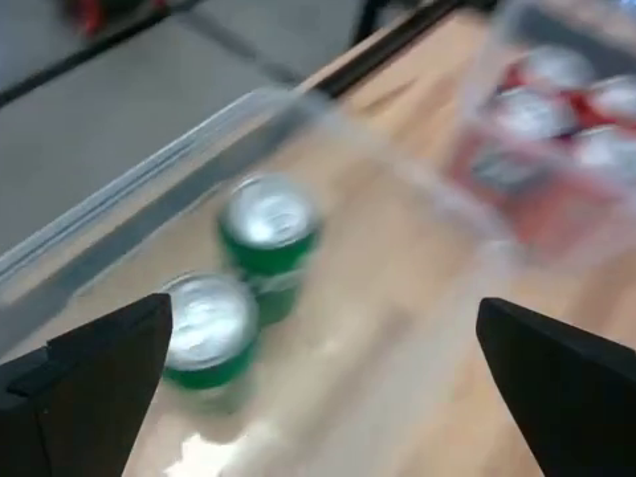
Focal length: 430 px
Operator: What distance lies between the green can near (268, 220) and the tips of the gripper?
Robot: ~14.8 centimetres
